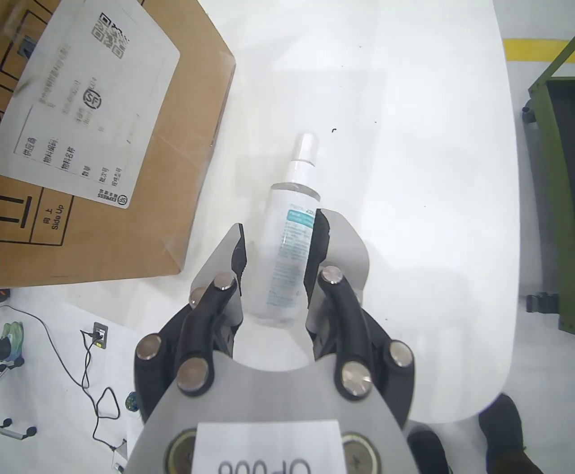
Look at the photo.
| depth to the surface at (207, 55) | 18 centimeters |
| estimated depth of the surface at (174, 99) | 16 centimeters |
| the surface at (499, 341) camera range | 12 centimeters |
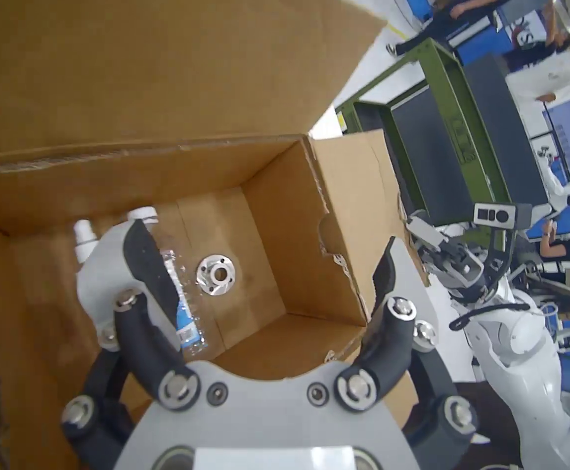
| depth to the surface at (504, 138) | 101 centimeters |
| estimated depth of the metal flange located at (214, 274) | 32 centimeters |
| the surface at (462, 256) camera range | 31 centimeters |
